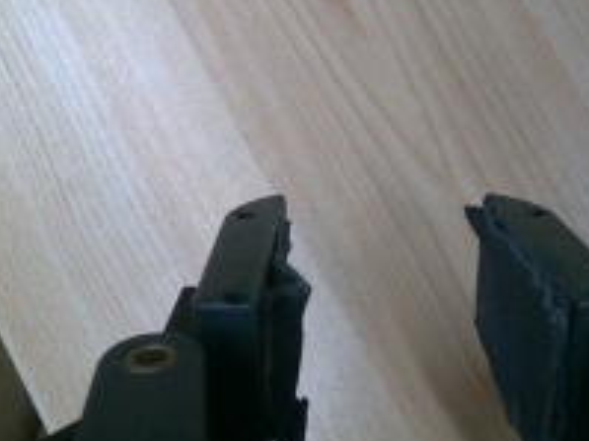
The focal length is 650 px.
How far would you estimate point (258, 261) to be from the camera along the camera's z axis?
0.085m

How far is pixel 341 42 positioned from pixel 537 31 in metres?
0.048

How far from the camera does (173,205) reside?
0.550 feet

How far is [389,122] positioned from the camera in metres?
0.158

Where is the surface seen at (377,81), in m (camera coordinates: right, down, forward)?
(0.021, -0.035, 0.159)

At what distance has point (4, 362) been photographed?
197 millimetres

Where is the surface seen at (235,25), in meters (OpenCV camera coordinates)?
(-0.015, -0.051, 0.167)

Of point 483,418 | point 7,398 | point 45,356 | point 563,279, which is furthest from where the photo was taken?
point 7,398

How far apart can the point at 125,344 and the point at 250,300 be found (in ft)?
0.049

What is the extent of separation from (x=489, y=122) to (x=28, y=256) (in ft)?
0.408

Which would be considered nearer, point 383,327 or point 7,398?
point 383,327

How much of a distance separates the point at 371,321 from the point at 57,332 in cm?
8.2

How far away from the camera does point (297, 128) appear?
162 mm

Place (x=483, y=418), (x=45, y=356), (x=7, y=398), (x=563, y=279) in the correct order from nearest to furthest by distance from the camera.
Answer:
1. (x=563, y=279)
2. (x=483, y=418)
3. (x=45, y=356)
4. (x=7, y=398)

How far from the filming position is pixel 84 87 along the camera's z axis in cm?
17.5

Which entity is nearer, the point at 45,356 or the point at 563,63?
the point at 563,63

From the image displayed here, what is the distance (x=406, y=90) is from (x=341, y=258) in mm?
45

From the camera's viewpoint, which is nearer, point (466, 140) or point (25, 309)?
point (466, 140)

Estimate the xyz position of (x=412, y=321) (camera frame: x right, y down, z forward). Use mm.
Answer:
(29, 24, 154)

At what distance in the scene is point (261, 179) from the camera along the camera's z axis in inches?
6.44

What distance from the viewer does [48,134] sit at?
0.176 m

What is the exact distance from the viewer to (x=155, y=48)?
171mm

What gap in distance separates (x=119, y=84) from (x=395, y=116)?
0.241 feet
